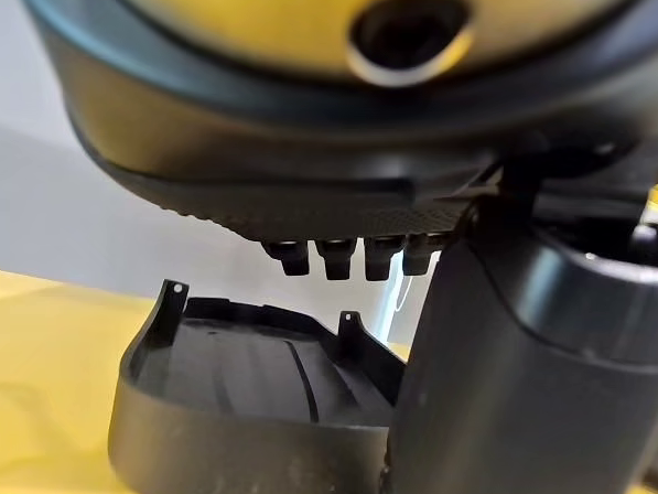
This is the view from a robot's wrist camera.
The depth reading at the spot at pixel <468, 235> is 6.6 cm.
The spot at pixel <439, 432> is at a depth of 6.5 cm.
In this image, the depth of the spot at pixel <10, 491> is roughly 11.3 cm.
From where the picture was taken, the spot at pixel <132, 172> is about 6.8 cm away.
